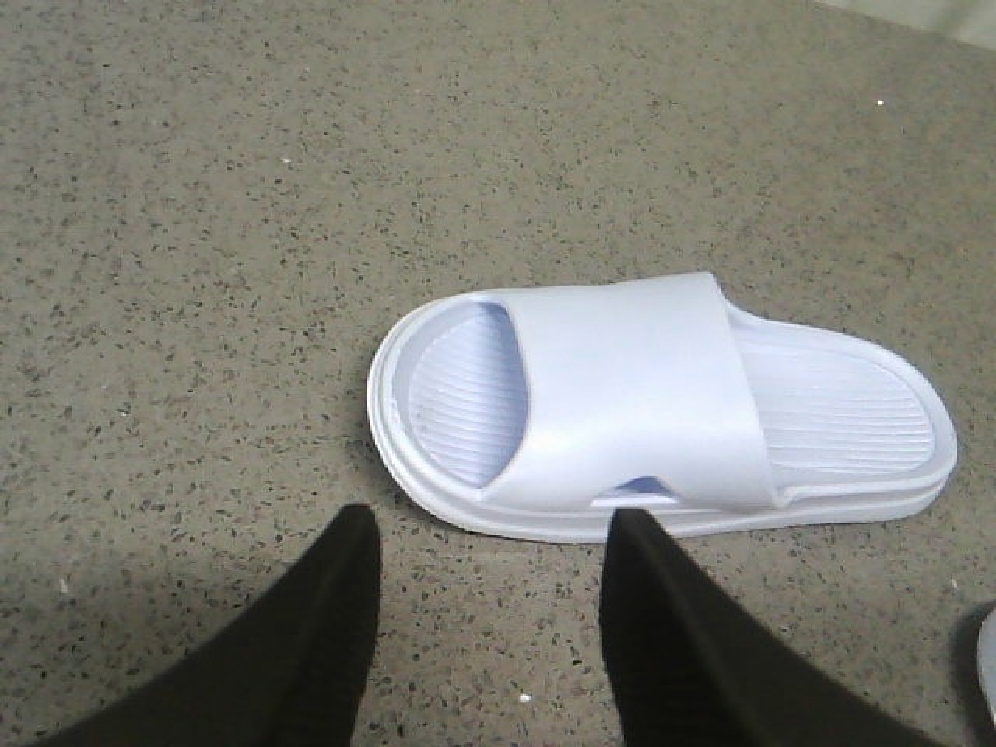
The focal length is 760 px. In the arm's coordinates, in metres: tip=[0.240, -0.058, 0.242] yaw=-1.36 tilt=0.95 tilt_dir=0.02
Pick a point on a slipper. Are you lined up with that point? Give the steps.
Slipper: pixel (534, 411)
Going straight down, the gripper lands at: (362, 693)
Error right in the picture ≈ 0.039 m
Error up in the picture ≈ 0.079 m
Picture right, in the arm's axes = (cos(yaw), sin(yaw)) = (cos(-1.36), sin(-1.36)) = (0.209, -0.978)
Picture up, in the arm's axes = (-sin(yaw), cos(yaw)) = (0.978, 0.209)
Move = error right × picture right + error up × picture up = 0.039 × (0.209, -0.978) + 0.079 × (0.978, 0.209) = (0.085, -0.022) m
New position = tip + move = (0.240, -0.058) + (0.085, -0.022) = (0.325, -0.080) m
Length of the move = √(0.085² + (-0.022)²) = 0.088 m
Lined up (within 0.02 m)? 0.088 ≥ 0.02, so no
